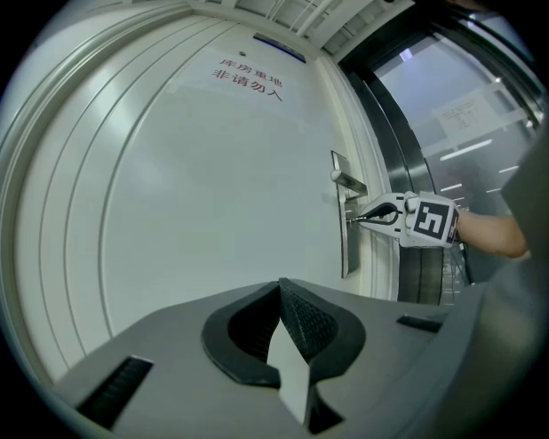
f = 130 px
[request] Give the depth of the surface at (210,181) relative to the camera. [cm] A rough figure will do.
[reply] approximately 18 centimeters
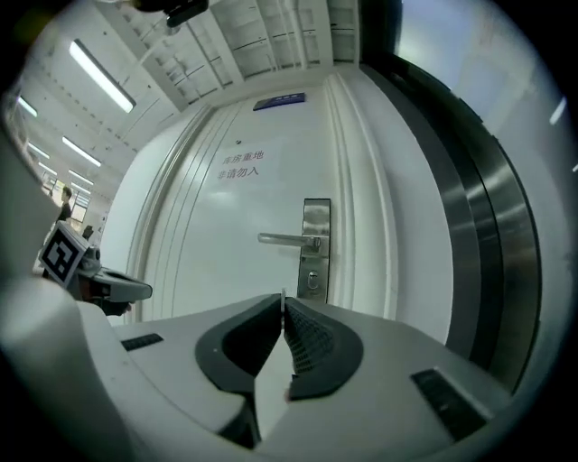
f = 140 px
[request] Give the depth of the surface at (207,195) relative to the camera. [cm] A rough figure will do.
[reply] approximately 48 centimeters
